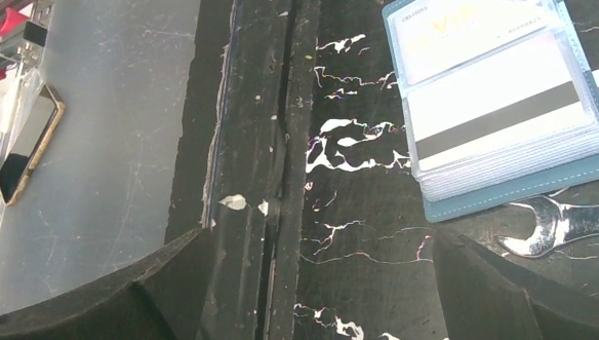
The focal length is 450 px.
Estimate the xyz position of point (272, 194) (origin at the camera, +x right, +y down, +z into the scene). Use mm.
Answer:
(-21, 20, 352)

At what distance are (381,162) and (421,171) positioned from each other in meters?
0.048

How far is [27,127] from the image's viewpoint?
0.652 meters

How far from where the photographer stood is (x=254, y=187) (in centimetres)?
36.5

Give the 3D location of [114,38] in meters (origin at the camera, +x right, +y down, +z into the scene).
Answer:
(-0.231, -0.164, 0.574)

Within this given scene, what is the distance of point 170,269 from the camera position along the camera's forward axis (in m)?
0.112

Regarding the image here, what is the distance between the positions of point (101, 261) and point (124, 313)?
0.427 metres

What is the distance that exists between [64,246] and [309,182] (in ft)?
1.164

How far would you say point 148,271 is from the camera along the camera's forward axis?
105 mm

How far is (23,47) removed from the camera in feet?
2.399

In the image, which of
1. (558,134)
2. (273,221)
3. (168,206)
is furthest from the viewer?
(168,206)

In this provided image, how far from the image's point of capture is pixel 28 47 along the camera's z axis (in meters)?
0.727

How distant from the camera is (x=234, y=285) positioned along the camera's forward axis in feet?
1.155

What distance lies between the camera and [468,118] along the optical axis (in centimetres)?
23.9

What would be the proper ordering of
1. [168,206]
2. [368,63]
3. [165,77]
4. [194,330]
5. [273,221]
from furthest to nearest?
[165,77]
[168,206]
[273,221]
[368,63]
[194,330]

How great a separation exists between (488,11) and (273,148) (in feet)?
0.609

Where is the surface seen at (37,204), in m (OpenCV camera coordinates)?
(-0.341, 0.046, 0.598)

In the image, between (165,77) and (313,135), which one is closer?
(313,135)

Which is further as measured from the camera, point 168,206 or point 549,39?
point 168,206

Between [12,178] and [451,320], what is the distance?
68.2cm

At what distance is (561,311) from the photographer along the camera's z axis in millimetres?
72

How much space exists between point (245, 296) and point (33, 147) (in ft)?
1.464

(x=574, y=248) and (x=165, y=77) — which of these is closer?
(x=574, y=248)
